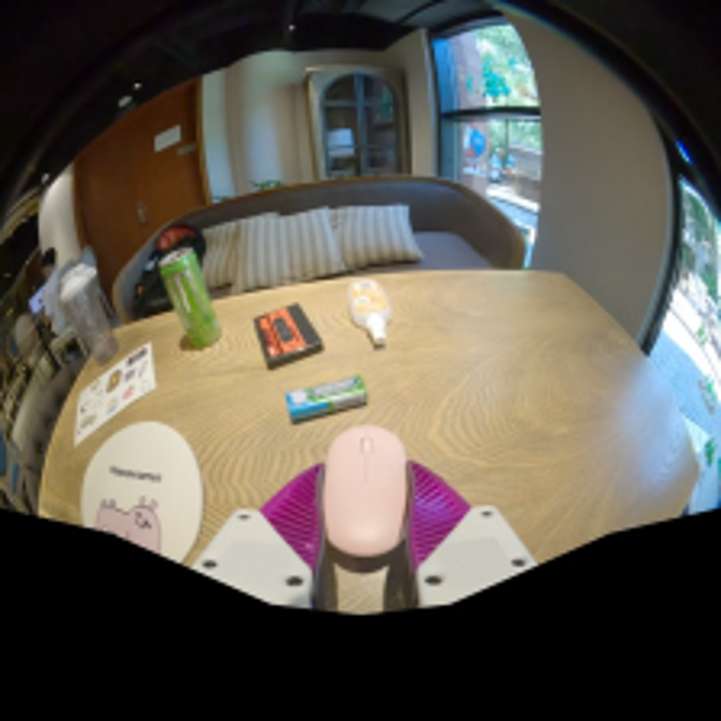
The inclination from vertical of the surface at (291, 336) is 89°.
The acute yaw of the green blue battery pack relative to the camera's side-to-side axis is 16°.
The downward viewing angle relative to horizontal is 42°.
